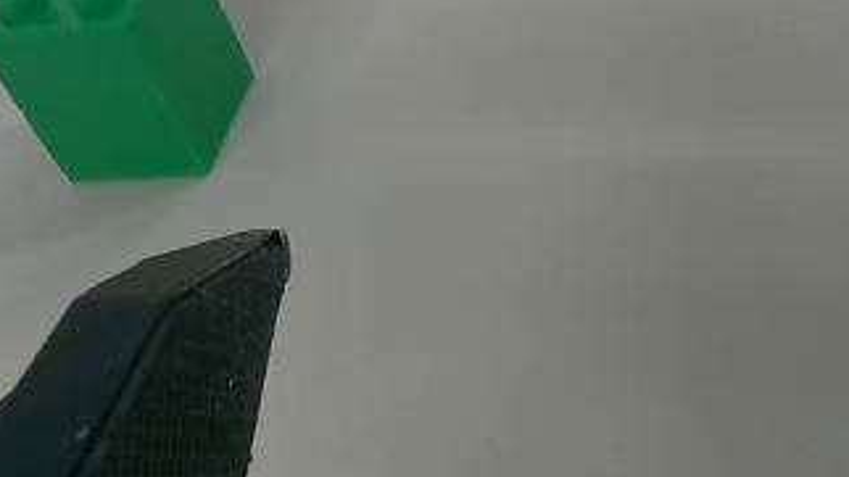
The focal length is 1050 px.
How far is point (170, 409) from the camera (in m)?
0.073
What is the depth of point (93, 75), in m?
0.196
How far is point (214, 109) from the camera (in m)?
0.217
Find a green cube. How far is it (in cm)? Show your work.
Location: (109, 40)
Opposite edges: (17, 105), (220, 3)
Size in the image = sqrt((220 - 17)^2 + (105 - 3)^2) = 227 px
Physical size ≈ 4.4 cm
Distance from the camera = focal length * physical size / size in the image = 1050 * 4.4 / 227 = 20.4 cm
